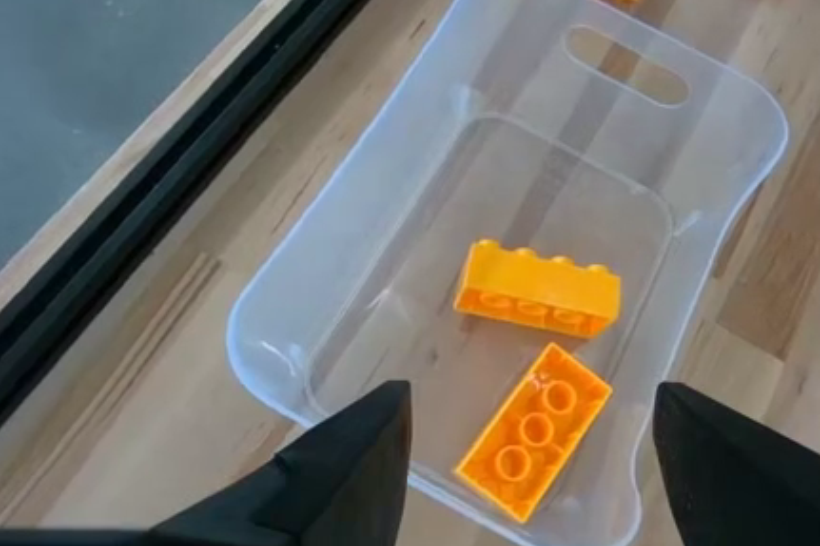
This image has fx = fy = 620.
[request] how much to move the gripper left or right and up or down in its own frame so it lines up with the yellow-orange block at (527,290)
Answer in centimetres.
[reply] right by 0.6 and down by 2.5
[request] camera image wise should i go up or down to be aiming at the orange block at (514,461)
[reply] down
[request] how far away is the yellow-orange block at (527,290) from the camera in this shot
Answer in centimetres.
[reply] 25.3
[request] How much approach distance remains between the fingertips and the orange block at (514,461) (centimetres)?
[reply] 10.9
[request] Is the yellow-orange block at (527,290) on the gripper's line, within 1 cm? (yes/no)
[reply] No.
